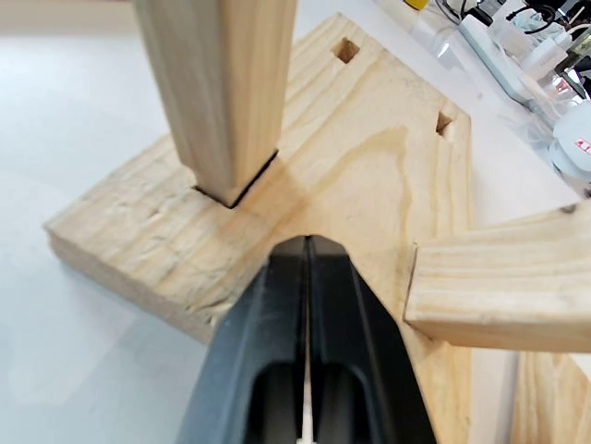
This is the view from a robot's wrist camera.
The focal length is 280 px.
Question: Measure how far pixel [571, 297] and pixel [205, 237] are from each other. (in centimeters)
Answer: 10.5 cm

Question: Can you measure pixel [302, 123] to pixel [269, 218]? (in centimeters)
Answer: 5.6 cm

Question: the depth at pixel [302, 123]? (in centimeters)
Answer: 13.2 cm

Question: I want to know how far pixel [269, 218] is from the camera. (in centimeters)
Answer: 10.3 cm

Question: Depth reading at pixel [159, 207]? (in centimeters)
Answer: 8.9 cm

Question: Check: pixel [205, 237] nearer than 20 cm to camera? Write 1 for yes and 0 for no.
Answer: 1

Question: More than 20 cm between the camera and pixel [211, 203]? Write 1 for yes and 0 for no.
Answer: 0

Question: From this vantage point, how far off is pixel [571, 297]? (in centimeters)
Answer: 7.3 cm

